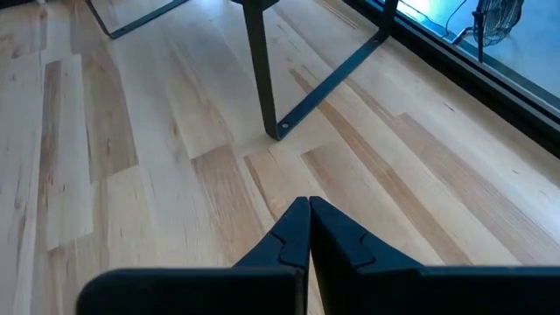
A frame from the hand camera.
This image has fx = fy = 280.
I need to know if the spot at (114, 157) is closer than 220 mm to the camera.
no

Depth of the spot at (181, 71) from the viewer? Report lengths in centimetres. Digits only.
34.2

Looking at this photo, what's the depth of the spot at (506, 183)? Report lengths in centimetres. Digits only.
22.4

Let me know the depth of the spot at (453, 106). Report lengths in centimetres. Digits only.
27.6

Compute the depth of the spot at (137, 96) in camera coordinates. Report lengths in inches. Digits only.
12.6

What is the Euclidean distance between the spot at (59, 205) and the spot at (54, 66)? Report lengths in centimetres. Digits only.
22.8

